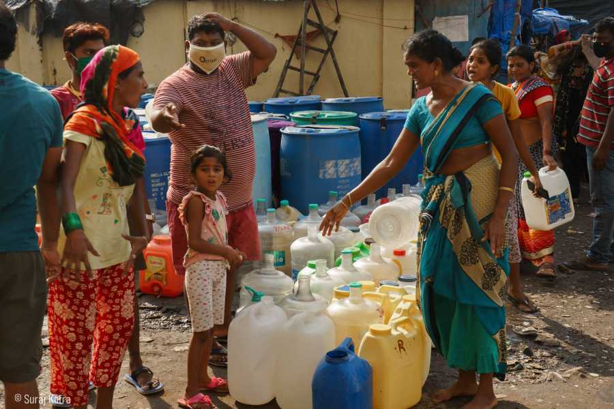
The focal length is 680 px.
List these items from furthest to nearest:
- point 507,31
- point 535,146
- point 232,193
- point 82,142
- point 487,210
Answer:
1. point 507,31
2. point 535,146
3. point 232,193
4. point 487,210
5. point 82,142

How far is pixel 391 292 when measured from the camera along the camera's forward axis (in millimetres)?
3756

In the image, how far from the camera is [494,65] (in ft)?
15.1

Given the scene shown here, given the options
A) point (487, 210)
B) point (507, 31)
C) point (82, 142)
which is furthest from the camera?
point (507, 31)

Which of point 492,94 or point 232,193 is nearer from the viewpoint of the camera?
point 492,94

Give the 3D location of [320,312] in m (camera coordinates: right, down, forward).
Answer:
(0.07, 0.55, 3.45)

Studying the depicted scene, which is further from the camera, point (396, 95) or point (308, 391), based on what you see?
point (396, 95)

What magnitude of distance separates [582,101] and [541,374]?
568 centimetres

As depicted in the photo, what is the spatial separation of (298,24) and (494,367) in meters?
10.0

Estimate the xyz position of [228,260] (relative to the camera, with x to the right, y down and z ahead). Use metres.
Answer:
(-0.40, 0.28, 3.40)

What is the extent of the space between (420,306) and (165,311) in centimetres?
212

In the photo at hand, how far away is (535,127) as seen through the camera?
540 cm

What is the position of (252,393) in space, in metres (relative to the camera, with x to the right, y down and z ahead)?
(-0.27, 0.95, 3.37)

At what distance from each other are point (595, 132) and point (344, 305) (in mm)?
3319

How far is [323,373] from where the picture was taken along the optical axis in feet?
9.48

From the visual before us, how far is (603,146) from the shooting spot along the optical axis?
552 cm

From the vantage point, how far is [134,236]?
10.1 feet

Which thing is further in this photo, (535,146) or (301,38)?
(301,38)

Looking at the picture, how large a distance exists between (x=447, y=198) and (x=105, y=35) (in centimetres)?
202

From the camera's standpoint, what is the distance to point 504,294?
330 centimetres

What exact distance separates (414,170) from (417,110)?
316 centimetres

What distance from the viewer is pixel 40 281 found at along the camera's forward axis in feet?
7.75

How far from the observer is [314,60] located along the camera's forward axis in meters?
12.4
